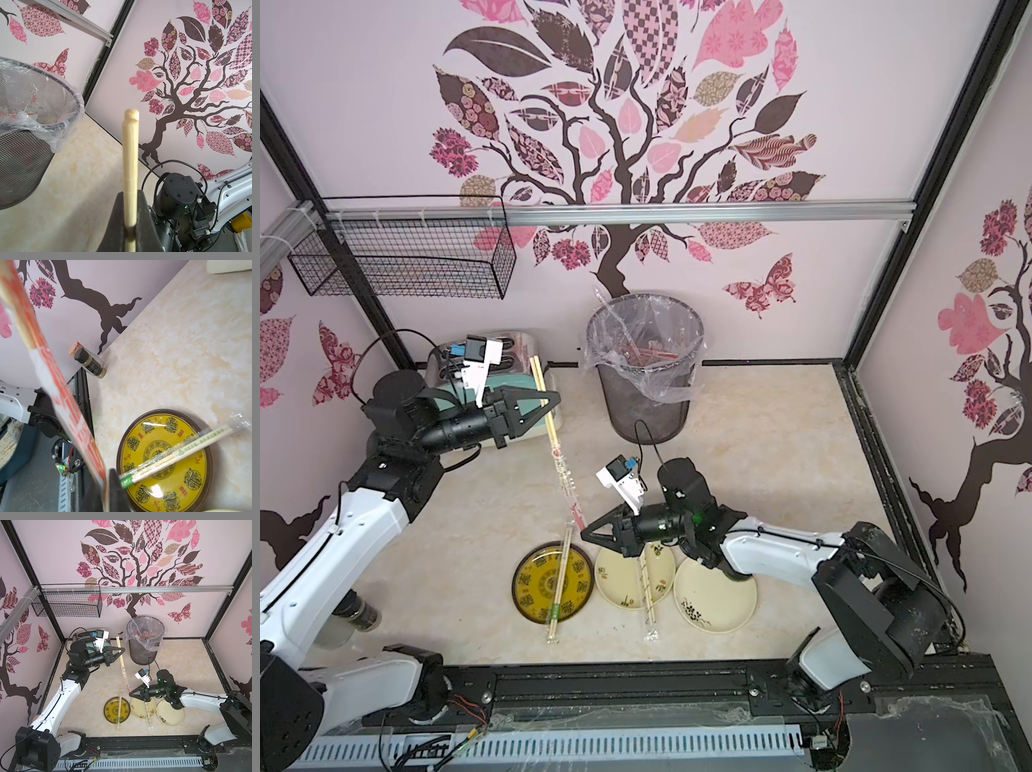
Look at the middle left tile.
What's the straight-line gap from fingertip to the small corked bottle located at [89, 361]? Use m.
0.398 metres
